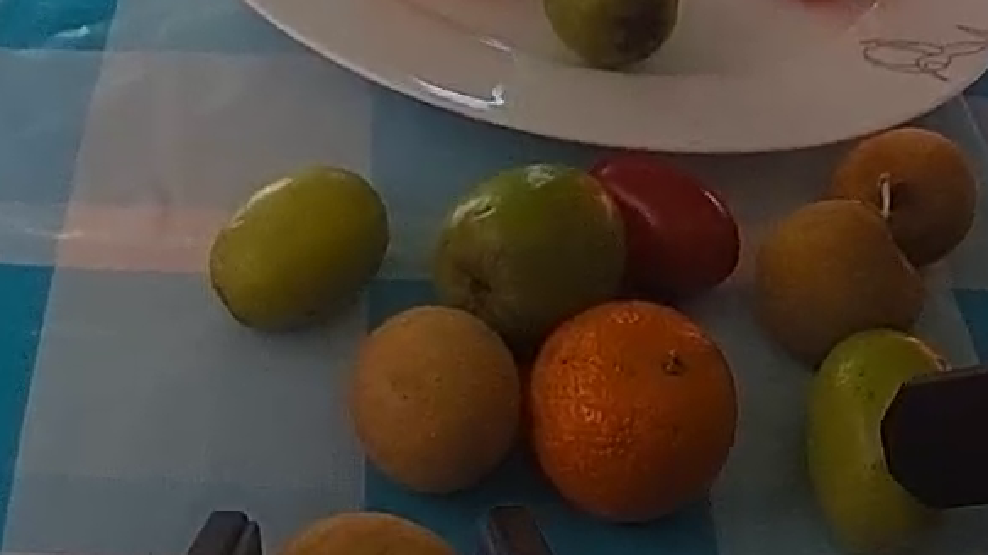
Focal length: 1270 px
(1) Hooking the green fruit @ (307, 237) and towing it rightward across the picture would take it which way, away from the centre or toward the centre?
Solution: Toward the centre.
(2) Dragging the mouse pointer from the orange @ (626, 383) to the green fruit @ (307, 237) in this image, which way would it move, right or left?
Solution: Left.
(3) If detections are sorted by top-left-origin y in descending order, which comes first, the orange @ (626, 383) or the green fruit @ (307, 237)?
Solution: The orange.
